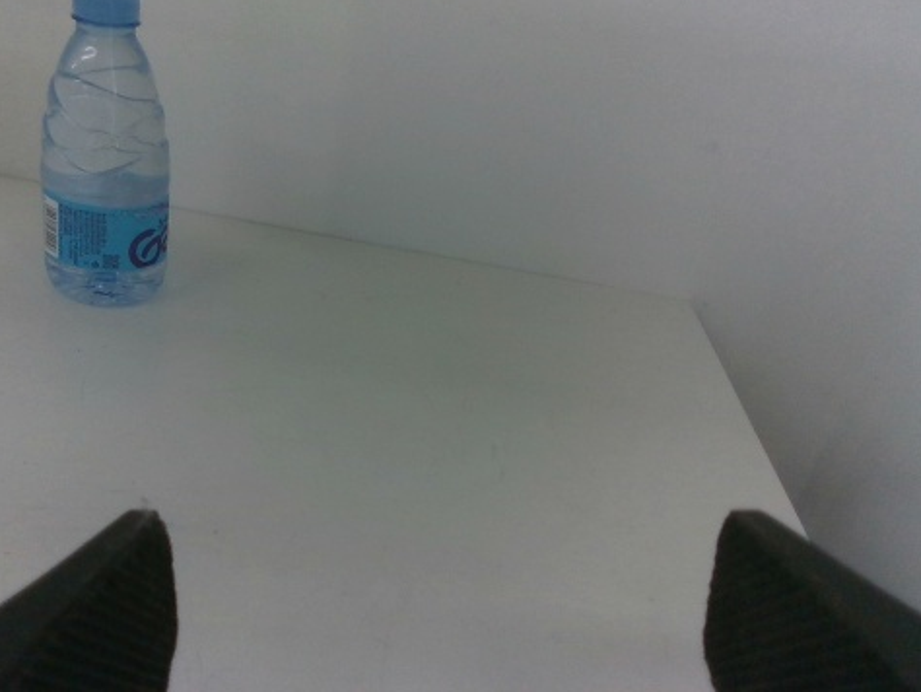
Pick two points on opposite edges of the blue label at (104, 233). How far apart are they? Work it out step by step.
Real size ~ 3.6 cm
Edges: (101, 270), (107, 208)
Apparent size = sqrt((107 - 101)**2 + (270 - 208)**2) = 62 px
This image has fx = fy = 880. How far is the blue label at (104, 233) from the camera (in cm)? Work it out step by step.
Depth = focal length * real size / apparent size = 880 * 3.6 / 62 = 51.1 cm
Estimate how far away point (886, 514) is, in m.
0.616
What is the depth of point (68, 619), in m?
0.087
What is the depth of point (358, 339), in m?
0.519
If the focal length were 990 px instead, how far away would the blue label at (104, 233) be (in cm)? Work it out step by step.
Depth = focal length * real size / apparent size = 990 * 3.6 / 62 = 57.5 cm
